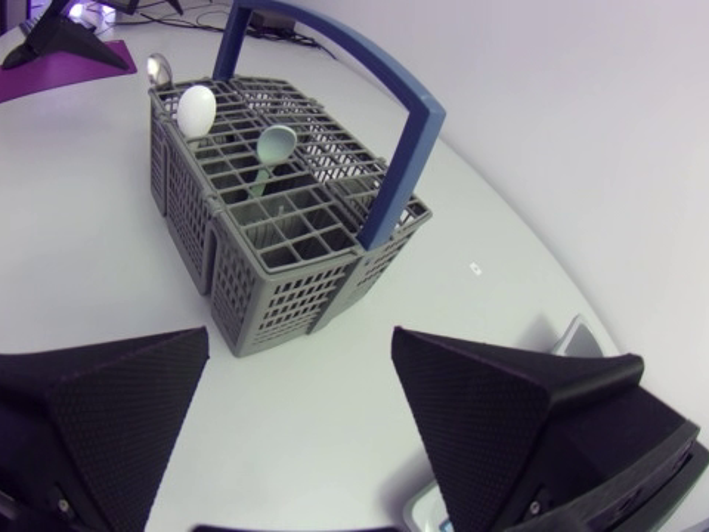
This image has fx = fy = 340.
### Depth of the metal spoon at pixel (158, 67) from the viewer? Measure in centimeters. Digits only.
20.5

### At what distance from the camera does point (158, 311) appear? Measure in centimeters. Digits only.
23.5

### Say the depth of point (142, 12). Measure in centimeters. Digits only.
69.1

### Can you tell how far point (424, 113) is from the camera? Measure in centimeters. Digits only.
14.0

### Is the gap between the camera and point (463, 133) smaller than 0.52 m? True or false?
False

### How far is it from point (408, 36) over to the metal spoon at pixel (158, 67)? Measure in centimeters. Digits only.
64.9

